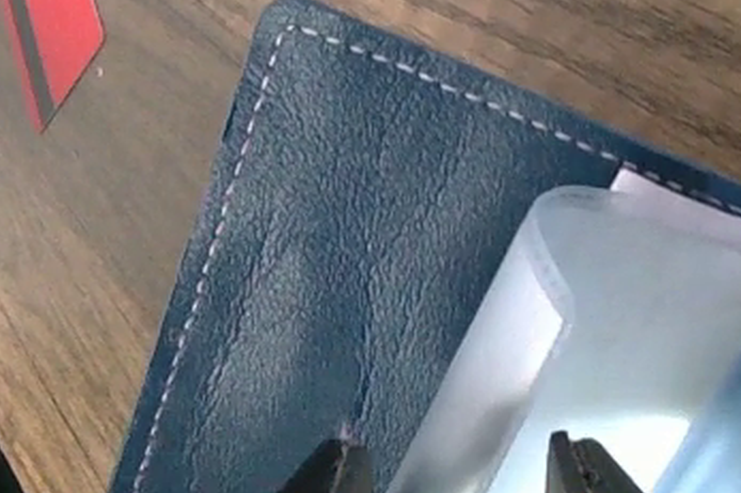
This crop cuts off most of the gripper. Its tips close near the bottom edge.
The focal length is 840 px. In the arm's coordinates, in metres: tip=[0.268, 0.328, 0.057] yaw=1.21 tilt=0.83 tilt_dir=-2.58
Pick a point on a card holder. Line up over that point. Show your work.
Card holder: at (379, 171)
Spot straight below the gripper: (463, 486)
Error right in the picture: about -0.013 m
Error up in the picture: about 0.037 m
Picture right, in the arm's axes = (cos(yaw), sin(yaw)) = (cos(1.21), sin(1.21)) = (0.353, 0.936)
Picture up, in the arm's axes = (-sin(yaw), cos(yaw)) = (-0.936, 0.353)
Move = error right * picture right + error up * picture up = -0.013 * (0.353, 0.936) + 0.037 * (-0.936, 0.353) = (-0.039, 0.001) m
Goal = tip + move = (0.268, 0.328) + (-0.039, 0.001) = (0.229, 0.329) m
Distance to move = sqrt((-0.039)^2 + 0.001^2) = 0.039 m
Lined up to begin with (within 0.02 m)? 0.039 >= 0.02, so no
